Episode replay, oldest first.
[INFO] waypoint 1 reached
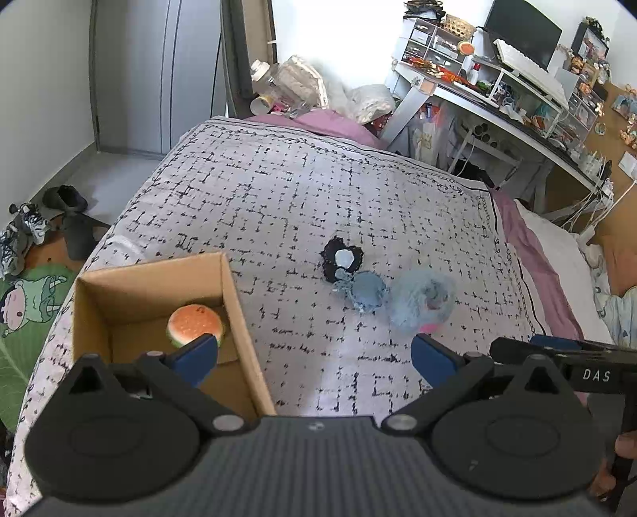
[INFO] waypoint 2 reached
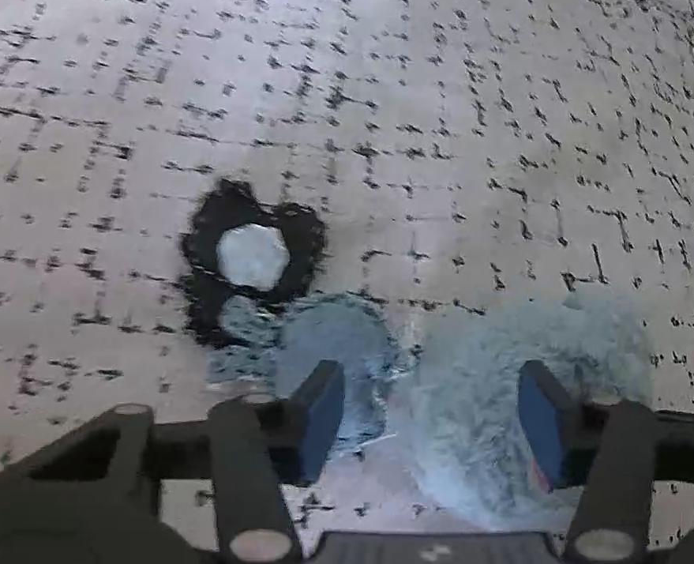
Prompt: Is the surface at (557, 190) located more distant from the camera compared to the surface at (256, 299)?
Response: Yes

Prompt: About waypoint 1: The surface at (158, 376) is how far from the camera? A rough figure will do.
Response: Around 8 cm

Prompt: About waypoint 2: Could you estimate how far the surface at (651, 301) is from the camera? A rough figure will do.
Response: Around 27 cm

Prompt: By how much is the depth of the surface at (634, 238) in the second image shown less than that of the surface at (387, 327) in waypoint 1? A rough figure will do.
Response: 7 cm

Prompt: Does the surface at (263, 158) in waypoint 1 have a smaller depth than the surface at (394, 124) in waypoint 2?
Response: No

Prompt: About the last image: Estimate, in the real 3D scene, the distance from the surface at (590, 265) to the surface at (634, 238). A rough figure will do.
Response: Around 4 cm

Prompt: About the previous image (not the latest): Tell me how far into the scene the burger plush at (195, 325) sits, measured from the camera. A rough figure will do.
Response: Around 28 cm

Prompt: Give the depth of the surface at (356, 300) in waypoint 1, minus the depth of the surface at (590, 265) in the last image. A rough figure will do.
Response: 9 cm

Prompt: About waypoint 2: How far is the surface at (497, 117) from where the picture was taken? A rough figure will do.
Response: Around 32 cm

